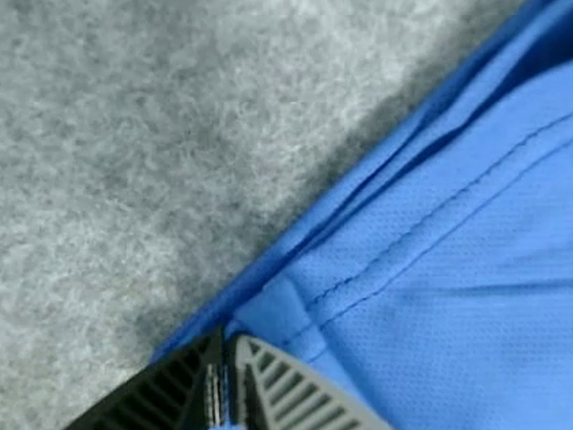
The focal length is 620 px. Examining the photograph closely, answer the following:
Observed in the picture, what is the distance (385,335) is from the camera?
13.9 centimetres

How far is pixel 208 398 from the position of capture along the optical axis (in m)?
0.117

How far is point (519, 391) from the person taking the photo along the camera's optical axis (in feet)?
0.477

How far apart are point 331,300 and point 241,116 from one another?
44 millimetres

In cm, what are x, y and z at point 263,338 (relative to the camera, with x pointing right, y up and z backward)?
(-0.5, -2.8, -13.7)

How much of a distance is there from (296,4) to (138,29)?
0.108 feet

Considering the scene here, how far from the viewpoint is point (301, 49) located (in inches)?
5.17

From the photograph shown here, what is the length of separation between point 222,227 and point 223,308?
0.018 meters

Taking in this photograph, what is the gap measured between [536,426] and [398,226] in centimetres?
6.0

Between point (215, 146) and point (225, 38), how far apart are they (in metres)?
0.022

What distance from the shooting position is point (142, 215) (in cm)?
13.7

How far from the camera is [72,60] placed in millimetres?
130

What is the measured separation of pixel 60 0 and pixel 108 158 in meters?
0.033

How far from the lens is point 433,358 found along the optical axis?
0.464 feet

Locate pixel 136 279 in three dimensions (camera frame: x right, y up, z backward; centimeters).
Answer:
(-3.4, -1.5, -14.0)

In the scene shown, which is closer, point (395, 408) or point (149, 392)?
point (149, 392)

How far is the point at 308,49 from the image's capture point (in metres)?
0.131

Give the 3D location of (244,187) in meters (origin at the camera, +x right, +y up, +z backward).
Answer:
(-0.009, 0.006, -0.136)

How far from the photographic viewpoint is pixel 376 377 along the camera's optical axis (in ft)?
0.464
